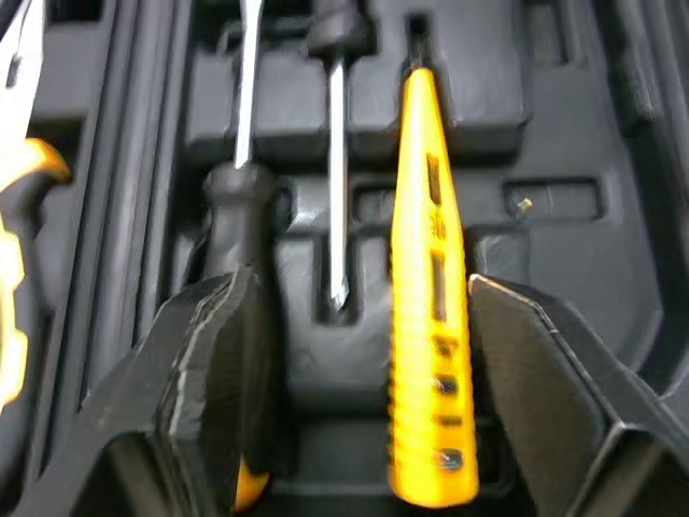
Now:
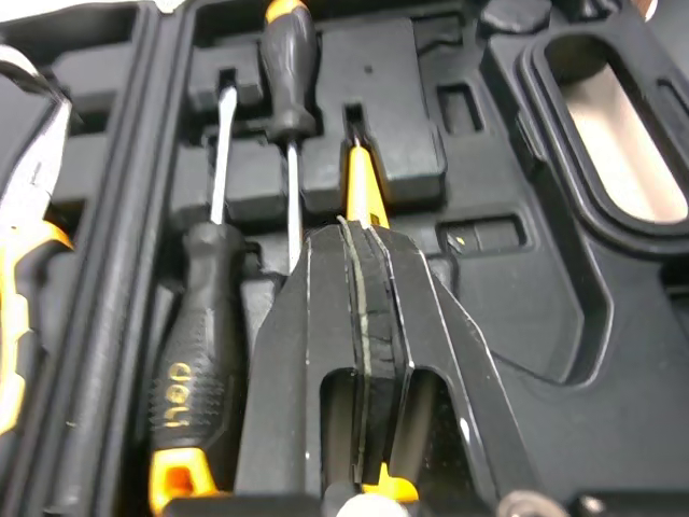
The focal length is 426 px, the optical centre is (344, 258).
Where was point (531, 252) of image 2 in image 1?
[612, 227]
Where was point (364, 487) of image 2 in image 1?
out of view
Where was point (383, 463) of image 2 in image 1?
out of view
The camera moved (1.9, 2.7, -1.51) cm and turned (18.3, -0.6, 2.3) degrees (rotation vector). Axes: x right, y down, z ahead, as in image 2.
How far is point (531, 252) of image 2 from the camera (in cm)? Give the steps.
Match in image 1: (612, 227)
Lens distortion: small
Without the rotation = (612, 227) rotated by (-18.3, 0.6, -2.3) degrees = (626, 354)
Shift in y = 354 − 252 = 102 px
Pixels from centre = 354 − 258 = 96 px
Depth = (focal length × move down − pixels from centre × move ahead) / shift = (426 × 2.7 − 96 × (-1.51)) / 102 = (1150.2 − (-144.96)) / 102 = 1295.16 / 102 = 12.7 cm
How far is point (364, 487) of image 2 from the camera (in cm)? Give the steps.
Match in image 1: out of view, so can't triangulate
Estimated depth ≈ 6.5 cm
